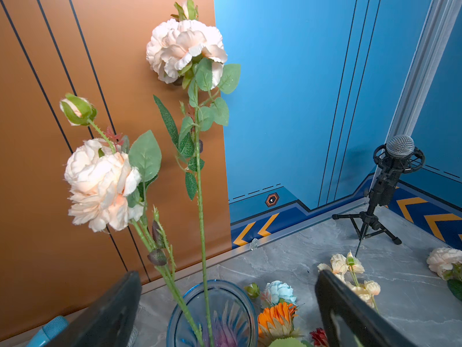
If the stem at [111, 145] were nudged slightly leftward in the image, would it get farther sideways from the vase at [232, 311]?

yes

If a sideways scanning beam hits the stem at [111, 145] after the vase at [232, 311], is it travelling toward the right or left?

left

